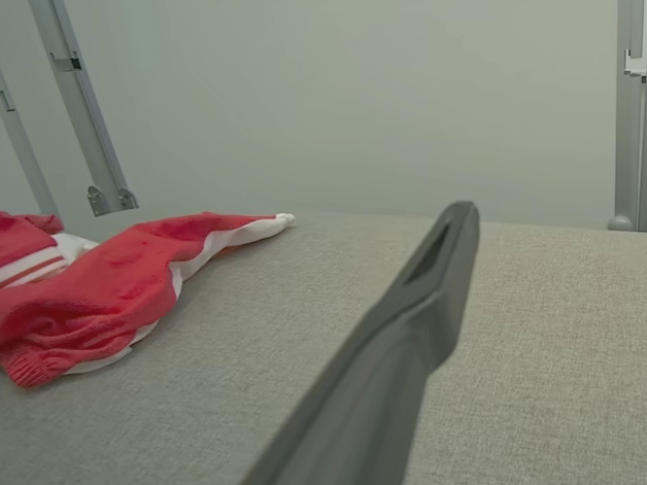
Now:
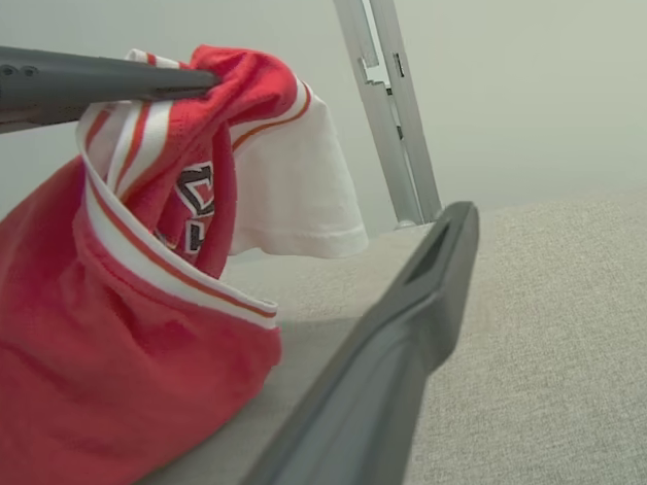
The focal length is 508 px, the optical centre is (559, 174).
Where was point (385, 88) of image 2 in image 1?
[641, 80]
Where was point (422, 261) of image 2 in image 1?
on the gripper
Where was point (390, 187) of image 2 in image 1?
[618, 182]
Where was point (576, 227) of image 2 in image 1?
out of view
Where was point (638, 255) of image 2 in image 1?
out of view
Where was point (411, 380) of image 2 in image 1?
on the gripper
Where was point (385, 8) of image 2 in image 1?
out of view
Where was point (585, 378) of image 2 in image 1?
out of view
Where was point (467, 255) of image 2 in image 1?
on the gripper
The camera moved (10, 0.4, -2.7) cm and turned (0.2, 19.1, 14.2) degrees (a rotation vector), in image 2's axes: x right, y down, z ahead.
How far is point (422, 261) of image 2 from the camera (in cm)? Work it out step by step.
Match in image 1: it moves with the camera, so can't triangulate
Depth ≈ 9.1 cm
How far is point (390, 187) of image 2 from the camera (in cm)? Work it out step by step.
Match in image 1: (618, 182)
Lens distortion: small
Corrected for the turn = (618, 182) rotated by (-0.2, -19.1, -14.2) degrees = (449, 190)
Disparity in x = 449 - 390 = 59 px
Pixels from centre = 449 - 559 = -110 px
Depth = (focal length * move right - pixels from centre * move ahead) / disparity = (508 * 10 - (-110) * (-2.7)) / 59 = (5080 - 297) / 59 = 4783 / 59 = 81.1 cm
